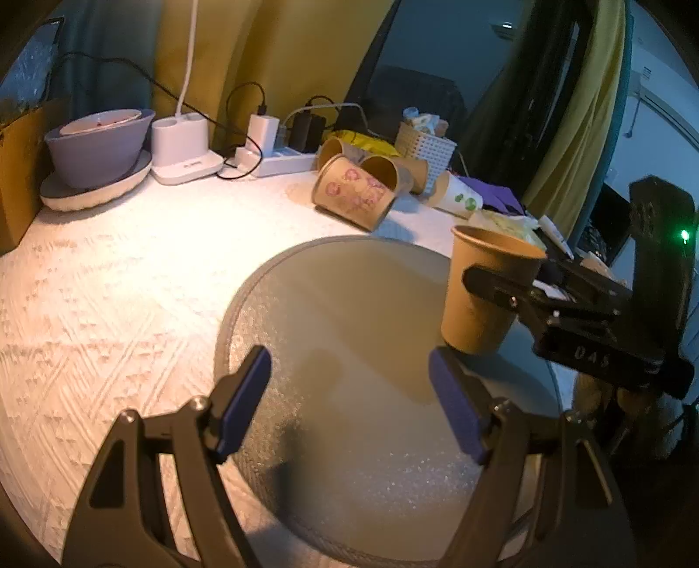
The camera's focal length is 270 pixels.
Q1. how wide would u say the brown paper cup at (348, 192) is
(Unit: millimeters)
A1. 60 mm.

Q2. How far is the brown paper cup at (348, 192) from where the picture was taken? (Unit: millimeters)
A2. 285 mm.

